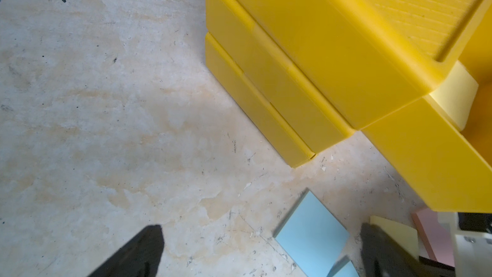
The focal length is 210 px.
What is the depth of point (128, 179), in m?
0.258
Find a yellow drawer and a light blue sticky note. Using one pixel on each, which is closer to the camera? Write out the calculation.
Yellow drawer: at (311, 116), depth ≈ 21.0 cm
Light blue sticky note: at (311, 237), depth ≈ 27.4 cm
Comparison: 21.0 < 27.4
Answer: yellow drawer
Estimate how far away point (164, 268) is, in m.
0.234
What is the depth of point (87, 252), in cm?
22.4
